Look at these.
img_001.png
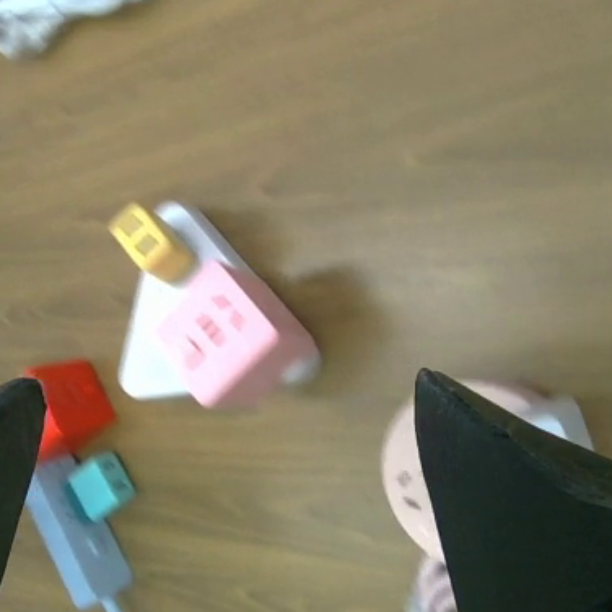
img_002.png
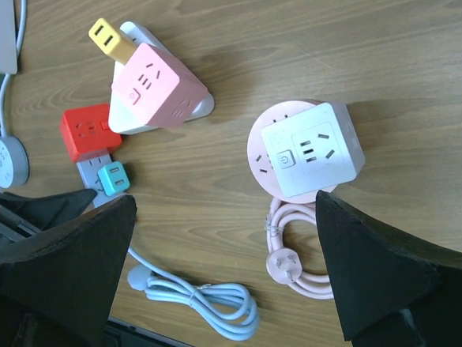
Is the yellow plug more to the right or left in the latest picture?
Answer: Left
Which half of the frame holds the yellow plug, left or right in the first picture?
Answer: Left
